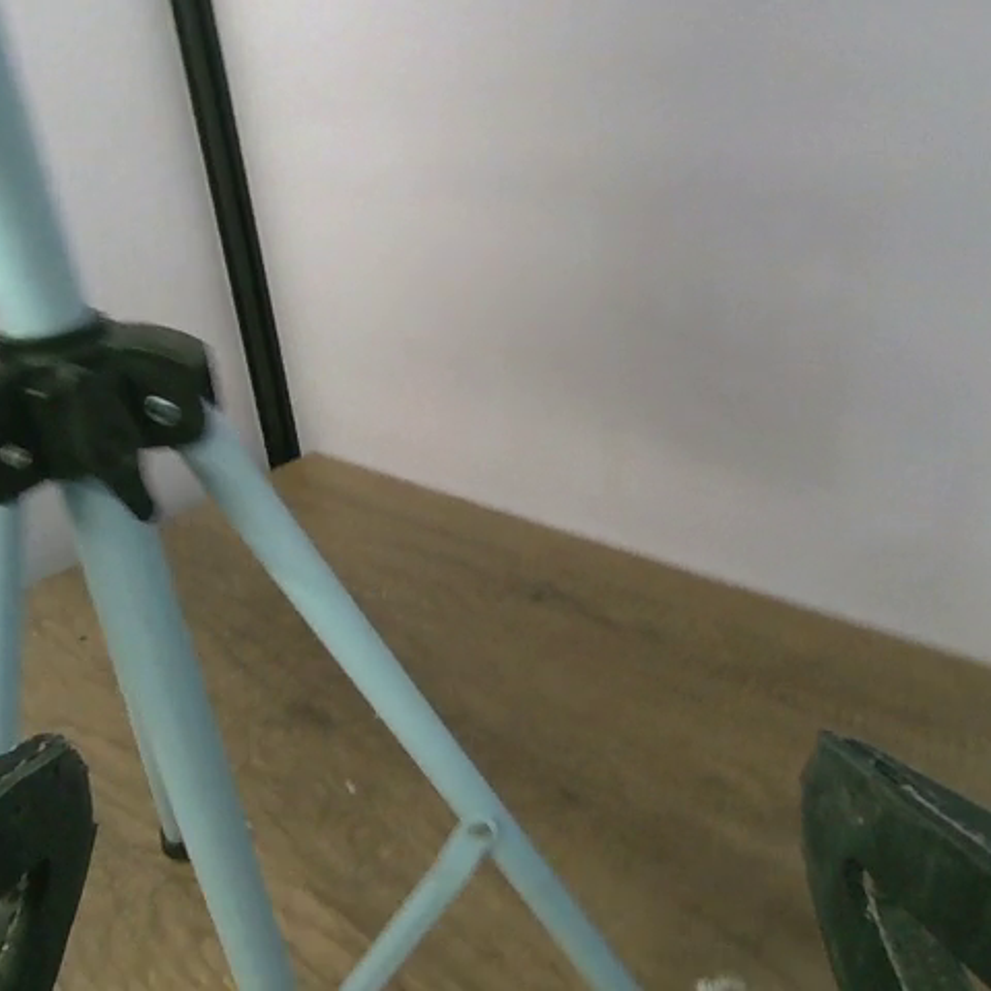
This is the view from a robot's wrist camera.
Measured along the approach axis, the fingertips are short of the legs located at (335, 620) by 0.105 m.
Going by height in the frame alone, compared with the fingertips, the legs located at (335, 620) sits higher.
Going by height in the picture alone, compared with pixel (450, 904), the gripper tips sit higher.
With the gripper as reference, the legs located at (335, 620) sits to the left.
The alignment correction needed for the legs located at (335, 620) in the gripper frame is 0.029 m left and 0.047 m down.
